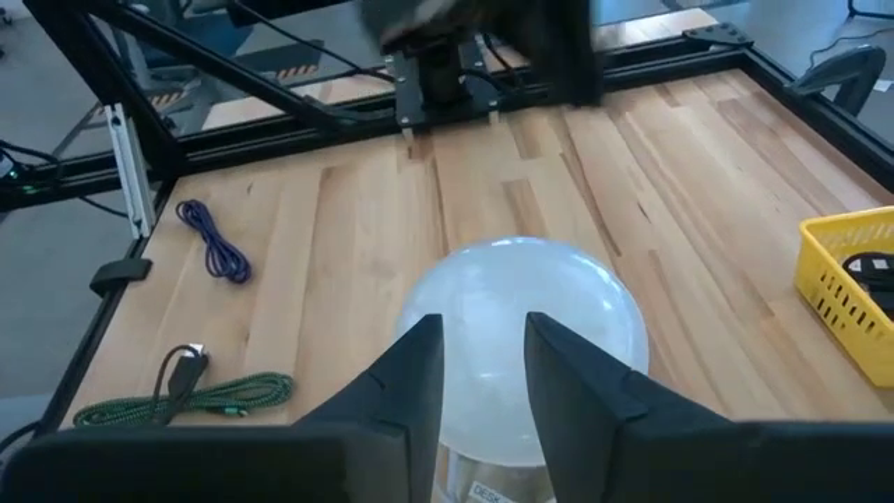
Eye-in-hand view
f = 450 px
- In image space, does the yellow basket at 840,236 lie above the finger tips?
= yes
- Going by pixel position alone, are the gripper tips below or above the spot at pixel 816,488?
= above
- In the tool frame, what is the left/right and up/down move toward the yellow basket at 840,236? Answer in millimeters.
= right by 270 and down by 44
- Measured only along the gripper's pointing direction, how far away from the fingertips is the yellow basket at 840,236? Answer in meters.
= 0.206
